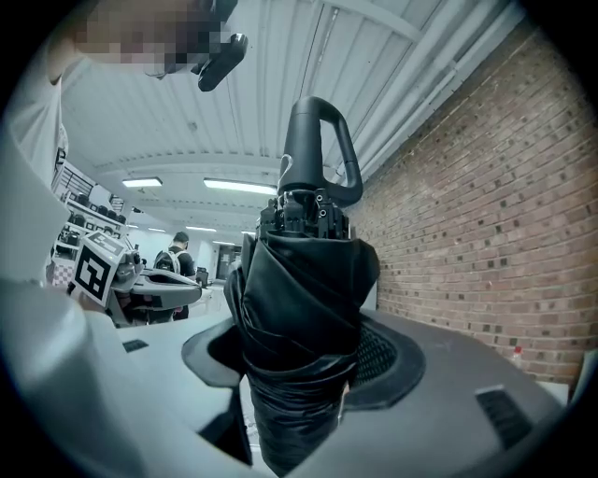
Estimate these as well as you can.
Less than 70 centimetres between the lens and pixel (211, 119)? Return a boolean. False
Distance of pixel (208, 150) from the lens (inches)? About 68.4 inches
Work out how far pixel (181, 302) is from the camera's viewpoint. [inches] About 6.3 inches
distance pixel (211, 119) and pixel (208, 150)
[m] About 0.594 metres
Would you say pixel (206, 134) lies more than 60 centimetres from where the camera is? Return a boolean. True
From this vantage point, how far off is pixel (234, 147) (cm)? About 173.1 centimetres
